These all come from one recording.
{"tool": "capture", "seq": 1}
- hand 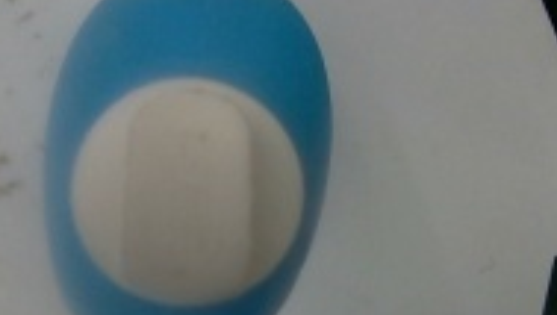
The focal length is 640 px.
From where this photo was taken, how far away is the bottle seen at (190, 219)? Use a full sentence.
The depth of the bottle seen at (190, 219) is 9 cm.
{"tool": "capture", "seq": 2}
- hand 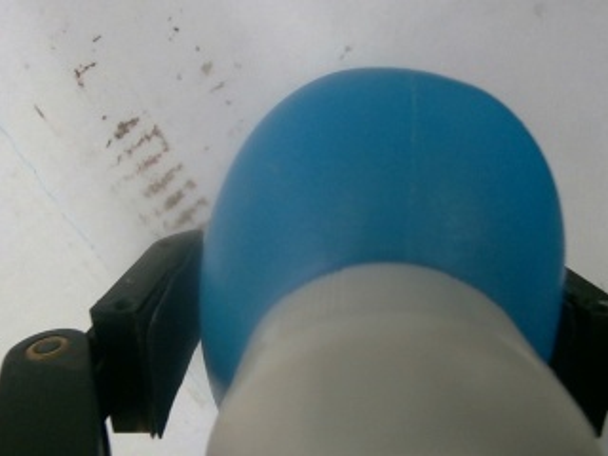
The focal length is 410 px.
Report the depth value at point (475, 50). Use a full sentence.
In this image, the depth of point (475, 50) is roughly 19 cm.
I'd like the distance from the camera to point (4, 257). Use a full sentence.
The estimated depth of point (4, 257) from the camera is 25 cm.
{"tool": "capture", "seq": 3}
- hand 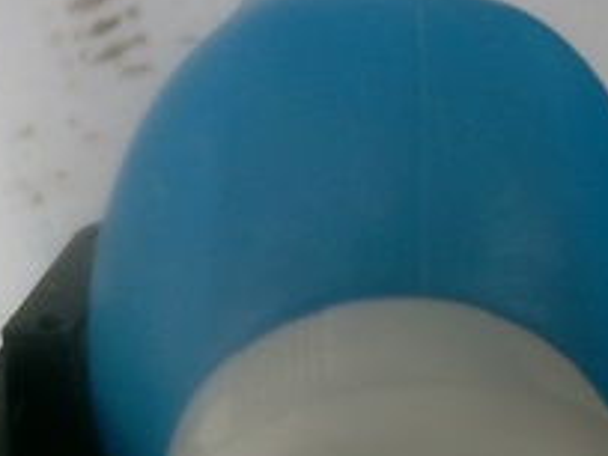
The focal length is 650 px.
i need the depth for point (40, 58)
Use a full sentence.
The distance from the camera to point (40, 58) is 27 cm.
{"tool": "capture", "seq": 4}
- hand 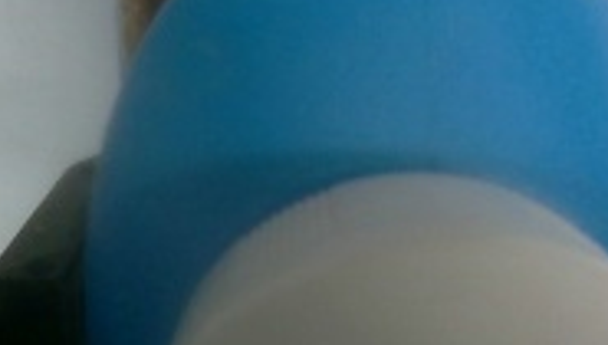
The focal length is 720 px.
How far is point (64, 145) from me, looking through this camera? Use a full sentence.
From the lens, point (64, 145) is about 33 cm away.
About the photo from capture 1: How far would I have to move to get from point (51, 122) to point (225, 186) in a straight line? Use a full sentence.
The distance from point (51, 122) to point (225, 186) is 20 cm.
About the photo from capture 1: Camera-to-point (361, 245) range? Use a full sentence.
The image puts point (361, 245) at a depth of 29 cm.
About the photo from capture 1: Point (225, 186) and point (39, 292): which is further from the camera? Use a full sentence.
Looking at point (225, 186) and point (39, 292), the one further back is point (39, 292).
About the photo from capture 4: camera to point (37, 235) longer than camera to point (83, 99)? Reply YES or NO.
NO
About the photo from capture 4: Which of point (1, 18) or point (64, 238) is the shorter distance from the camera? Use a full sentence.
Of point (1, 18) and point (64, 238), the one in front from the camera's view is point (64, 238).
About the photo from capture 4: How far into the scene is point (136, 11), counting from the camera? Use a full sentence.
Measured from the camera, point (136, 11) is 15 cm away.
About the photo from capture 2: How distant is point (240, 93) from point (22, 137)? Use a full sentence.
Point (240, 93) lies at a distance from point (22, 137) of about 13 cm.
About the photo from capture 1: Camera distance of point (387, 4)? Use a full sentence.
The camera is separated from point (387, 4) by 28 cm.
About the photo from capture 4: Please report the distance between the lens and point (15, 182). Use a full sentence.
Point (15, 182) appears at a camera distance of 34 cm.
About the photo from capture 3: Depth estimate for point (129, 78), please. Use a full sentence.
In camera coordinates, point (129, 78) has a depth of 27 cm.
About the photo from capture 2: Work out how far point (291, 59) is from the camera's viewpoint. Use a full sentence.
The range from the camera to point (291, 59) is 20 cm.
